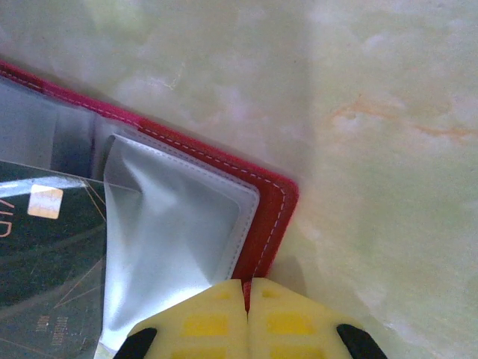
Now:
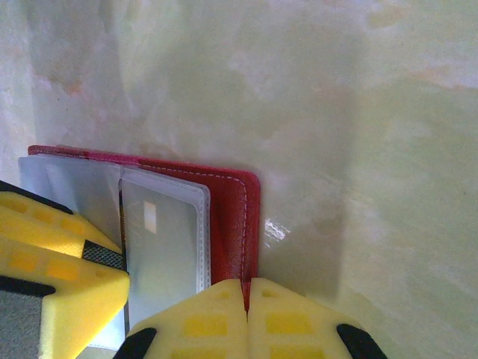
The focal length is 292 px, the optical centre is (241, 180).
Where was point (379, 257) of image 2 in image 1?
[244, 132]
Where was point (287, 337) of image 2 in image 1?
on the gripper
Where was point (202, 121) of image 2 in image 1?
[81, 38]
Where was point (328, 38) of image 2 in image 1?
out of view
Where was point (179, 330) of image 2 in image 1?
on the gripper
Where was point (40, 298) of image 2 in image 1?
out of view
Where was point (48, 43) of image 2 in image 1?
out of view
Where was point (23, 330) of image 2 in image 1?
out of view
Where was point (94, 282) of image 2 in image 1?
out of view
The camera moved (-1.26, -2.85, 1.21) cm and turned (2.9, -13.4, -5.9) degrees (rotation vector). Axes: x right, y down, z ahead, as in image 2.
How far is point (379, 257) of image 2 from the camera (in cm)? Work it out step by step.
Match in image 1: (244, 132)
Lens distortion: small
Without the rotation = (244, 132) rotated by (-2.9, 13.4, 5.9) degrees = (318, 150)
Shift in y = 150 - 257 = -107 px
Pixels from centre = 150 - 180 = -30 px
Depth = (focal length * move down - pixels from centre * move ahead) / shift = (292 * (-2.85) - (-30) * 1.21) / (-107) = (-832.2 - (-36.3)) / (-107) = -795.9 / (-107) = 7.4 cm
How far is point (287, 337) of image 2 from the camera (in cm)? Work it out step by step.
Match in image 1: it moves with the camera, so can't triangulate
Depth by eye ~ 6.0 cm
